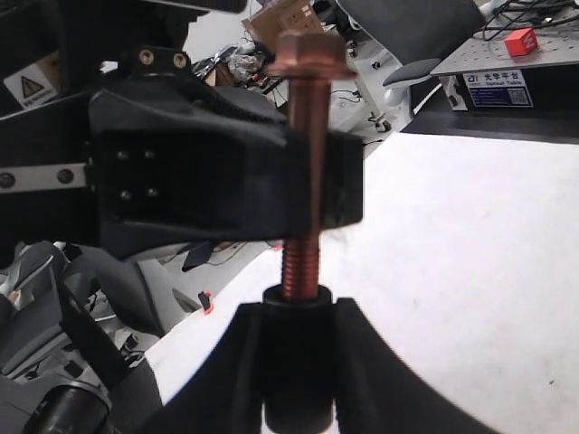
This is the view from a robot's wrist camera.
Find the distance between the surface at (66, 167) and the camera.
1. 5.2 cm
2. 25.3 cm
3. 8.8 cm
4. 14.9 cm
4
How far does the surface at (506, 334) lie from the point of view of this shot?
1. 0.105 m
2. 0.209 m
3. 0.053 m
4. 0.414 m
4
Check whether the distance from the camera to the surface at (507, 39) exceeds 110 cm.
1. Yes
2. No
2
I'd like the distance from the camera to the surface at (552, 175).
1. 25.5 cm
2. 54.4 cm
2
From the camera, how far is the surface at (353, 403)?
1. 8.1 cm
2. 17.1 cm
1
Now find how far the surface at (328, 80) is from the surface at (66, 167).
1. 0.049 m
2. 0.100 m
2
